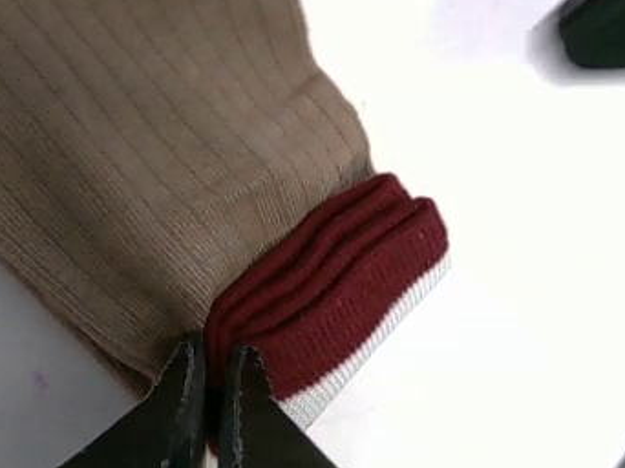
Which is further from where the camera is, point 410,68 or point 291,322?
point 410,68

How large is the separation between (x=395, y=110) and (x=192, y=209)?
0.073m

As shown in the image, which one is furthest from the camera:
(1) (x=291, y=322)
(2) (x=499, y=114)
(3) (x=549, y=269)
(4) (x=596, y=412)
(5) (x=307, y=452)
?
(4) (x=596, y=412)

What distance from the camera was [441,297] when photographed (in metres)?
0.211

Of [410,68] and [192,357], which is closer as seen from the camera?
[192,357]

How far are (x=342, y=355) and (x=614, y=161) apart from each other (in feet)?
0.535

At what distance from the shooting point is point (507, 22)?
0.710 ft

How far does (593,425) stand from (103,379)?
0.219m

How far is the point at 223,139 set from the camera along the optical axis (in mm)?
145

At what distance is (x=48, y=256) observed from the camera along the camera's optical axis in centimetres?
12.5

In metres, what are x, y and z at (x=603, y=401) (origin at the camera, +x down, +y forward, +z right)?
(0.067, 0.292, 0.116)

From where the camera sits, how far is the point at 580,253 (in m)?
0.263

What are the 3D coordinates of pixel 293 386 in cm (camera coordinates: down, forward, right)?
(3.3, 15.3, -0.4)

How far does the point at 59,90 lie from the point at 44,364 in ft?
0.165

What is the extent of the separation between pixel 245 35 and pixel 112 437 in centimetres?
9.2

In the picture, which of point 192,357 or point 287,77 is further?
point 287,77

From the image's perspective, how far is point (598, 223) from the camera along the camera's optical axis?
0.885 feet

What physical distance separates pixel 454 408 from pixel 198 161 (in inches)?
4.91

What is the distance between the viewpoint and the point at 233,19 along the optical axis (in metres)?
0.148

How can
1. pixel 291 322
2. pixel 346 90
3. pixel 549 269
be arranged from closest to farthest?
pixel 291 322 → pixel 346 90 → pixel 549 269

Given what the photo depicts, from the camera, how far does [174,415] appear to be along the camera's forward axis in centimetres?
9.8

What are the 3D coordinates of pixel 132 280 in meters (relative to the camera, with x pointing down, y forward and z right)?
(0.009, 0.133, -0.034)

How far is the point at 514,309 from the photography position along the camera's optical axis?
23.8cm
